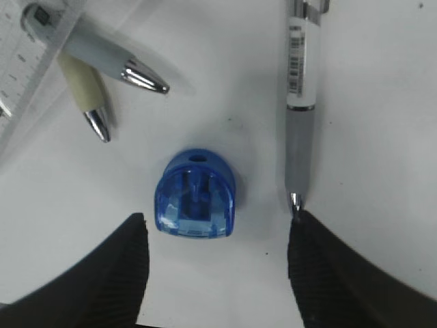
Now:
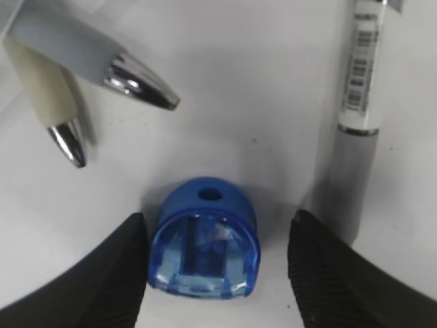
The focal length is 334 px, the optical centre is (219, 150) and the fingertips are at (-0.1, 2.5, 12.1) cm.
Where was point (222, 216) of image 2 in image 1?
[206, 172]
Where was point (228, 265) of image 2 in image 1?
[213, 211]
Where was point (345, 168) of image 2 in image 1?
[294, 135]
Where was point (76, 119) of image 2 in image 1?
[103, 107]
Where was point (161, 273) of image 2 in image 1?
[165, 219]
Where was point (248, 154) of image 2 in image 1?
[226, 130]
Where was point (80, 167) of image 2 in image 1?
[106, 141]
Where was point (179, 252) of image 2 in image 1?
[177, 201]
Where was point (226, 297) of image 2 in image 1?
[213, 237]
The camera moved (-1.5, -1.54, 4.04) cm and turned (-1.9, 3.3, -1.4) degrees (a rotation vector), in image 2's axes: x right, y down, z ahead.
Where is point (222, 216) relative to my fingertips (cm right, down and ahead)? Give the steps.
Same point in image 1: (206, 172)
Lens distortion: small
With the camera's turn undone = (206, 172) rotated by (1.9, -3.3, 1.4) degrees = (186, 160)
Shift in y = 160 - 216 = -56 px
Pixels from centre = 160 - 150 = 10 px
Depth = (focal length * move down - pixels from centre * move ahead) / shift = (334 * (-1.54) - 10 * 4.04) / (-56) = (-514.36 - 40.4) / (-56) = -554.76 / (-56) = 9.9 cm
Right of the camera = (x - centre x) * depth / focal length = (222 - 219) * 9.9 / 334 = 0.1 cm
Down from the camera = (y - centre y) * depth / focal length = (216 - 150) * 9.9 / 334 = 2.0 cm
From the fingertips = (right, down, depth) - fingertips = (0.1, 2.0, 9.9) - (-0.1, 2.5, 12.1) = (0.2, -0.5, -2.2) cm
Would closing now pinch that exact spot? maybe
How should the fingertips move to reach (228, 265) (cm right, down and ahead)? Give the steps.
Same point in image 1: (213, 211)
Lens distortion: small
With the camera's turn undone = (213, 211) rotated by (1.9, -3.3, 1.4) degrees = (192, 199)
Shift in y = 199 - 265 = -66 px
Pixels from centre = 199 - 150 = 49 px
Depth = (focal length * move down - pixels from centre * move ahead) / shift = (334 * (-1.54) - 49 * 4.04) / (-66) = (-514.36 - 197.96) / (-66) = -712.32 / (-66) = 10.8 cm
Right of the camera = (x - centre x) * depth / focal length = (228 - 219) * 10.8 / 334 = 0.3 cm
Down from the camera = (y - centre y) * depth / focal length = (265 - 150) * 10.8 / 334 = 3.7 cm
From the fingertips = (right, down, depth) - fingertips = (0.3, 3.7, 10.8) - (-0.1, 2.5, 12.1) = (0.4, 1.2, -1.3) cm
Would closing now pinch that exact spot? yes
